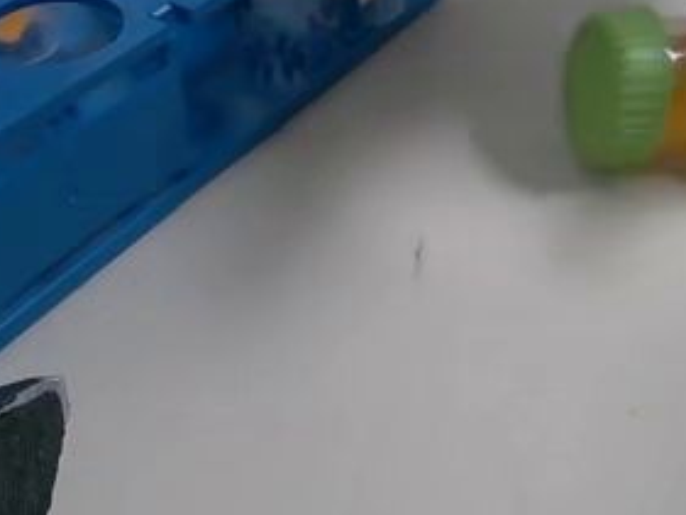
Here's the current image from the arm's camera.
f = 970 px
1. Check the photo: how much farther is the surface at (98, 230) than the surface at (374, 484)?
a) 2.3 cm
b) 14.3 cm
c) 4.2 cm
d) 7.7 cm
c)
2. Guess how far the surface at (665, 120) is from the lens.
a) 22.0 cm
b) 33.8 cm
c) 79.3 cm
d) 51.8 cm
a)
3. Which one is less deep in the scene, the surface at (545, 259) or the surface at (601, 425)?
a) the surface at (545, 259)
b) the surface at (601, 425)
b)
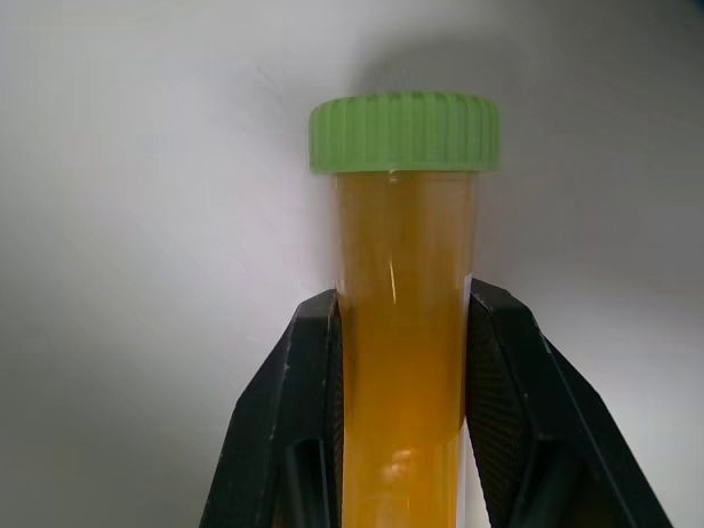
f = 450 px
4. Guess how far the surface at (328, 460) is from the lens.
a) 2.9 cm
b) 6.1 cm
b)
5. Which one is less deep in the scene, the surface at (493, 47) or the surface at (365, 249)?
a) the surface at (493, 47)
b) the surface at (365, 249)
b)
